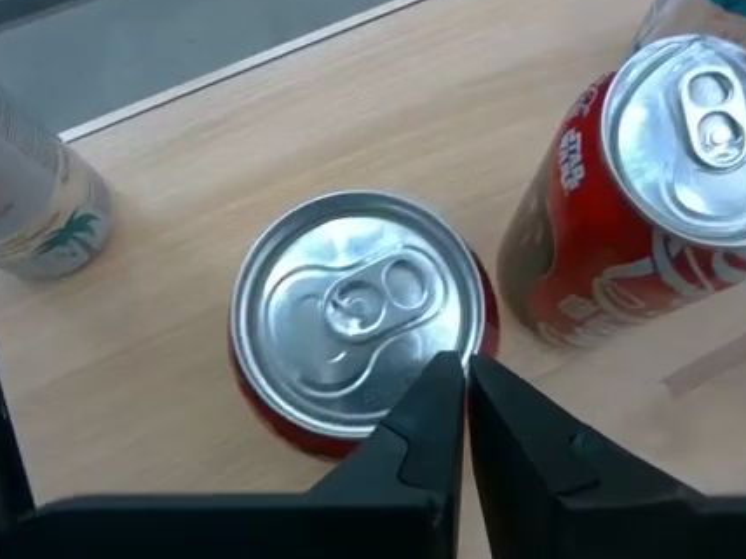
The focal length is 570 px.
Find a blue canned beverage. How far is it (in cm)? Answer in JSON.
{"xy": [734, 0], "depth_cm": 20.9}
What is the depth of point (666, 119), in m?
0.130
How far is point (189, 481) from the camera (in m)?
0.225
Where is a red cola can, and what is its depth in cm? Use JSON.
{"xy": [673, 192], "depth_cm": 12.7}
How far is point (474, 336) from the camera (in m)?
0.119
